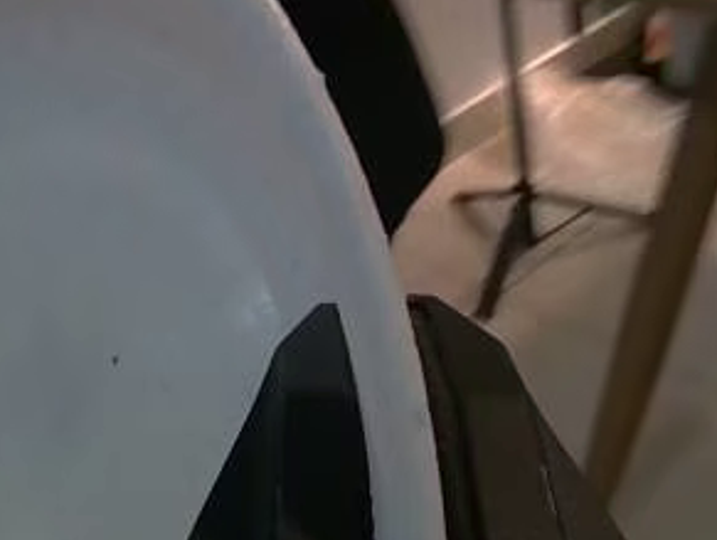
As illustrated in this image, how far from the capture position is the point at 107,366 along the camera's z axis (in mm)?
123

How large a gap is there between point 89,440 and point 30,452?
0.037 ft

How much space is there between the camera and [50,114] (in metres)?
0.120

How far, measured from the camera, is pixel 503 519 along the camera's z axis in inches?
2.83

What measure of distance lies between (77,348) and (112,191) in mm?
21

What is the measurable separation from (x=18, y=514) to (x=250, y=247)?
0.055 meters

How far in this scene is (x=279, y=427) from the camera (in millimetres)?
75

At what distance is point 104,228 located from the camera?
121mm

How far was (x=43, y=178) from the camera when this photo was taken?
124 millimetres

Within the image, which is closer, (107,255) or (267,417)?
(267,417)

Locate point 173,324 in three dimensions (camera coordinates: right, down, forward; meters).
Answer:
(-0.022, 0.006, 0.117)

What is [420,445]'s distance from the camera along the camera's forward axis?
0.069 m

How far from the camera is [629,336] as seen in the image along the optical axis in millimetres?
851

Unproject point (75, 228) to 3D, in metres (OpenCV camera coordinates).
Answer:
(-0.036, -0.005, 0.123)

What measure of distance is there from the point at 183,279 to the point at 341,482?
0.161 ft

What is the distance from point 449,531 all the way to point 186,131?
57 millimetres

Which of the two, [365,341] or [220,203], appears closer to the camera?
[365,341]

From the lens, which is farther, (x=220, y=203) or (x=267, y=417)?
(x=220, y=203)

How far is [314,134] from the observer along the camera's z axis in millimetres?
70

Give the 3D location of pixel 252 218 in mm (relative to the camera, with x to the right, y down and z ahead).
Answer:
(-11, -6, 107)
